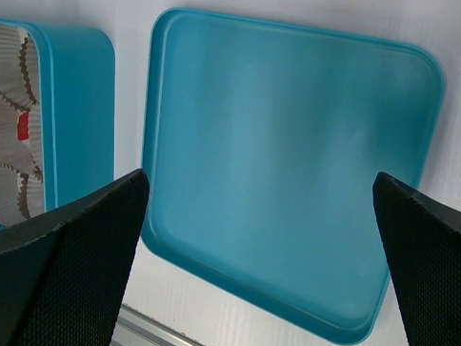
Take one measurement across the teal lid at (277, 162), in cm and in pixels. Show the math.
Real span ~ 18.7 cm
Edge pixels: (249, 303), (304, 28)
Span in pixels = sqrt((304 - 249)**2 + (303 - 28)**2) = 280 px
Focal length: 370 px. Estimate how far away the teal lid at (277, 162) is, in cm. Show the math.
Depth = focal length * real span / span in pixels = 370 * 18.7 / 280 = 24.7 cm
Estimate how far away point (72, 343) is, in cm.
9.3
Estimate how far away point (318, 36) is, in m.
0.212
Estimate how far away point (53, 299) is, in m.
0.085
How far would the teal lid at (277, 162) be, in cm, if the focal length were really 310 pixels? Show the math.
Depth = focal length * real span / span in pixels = 310 * 18.7 / 280 = 20.7 cm
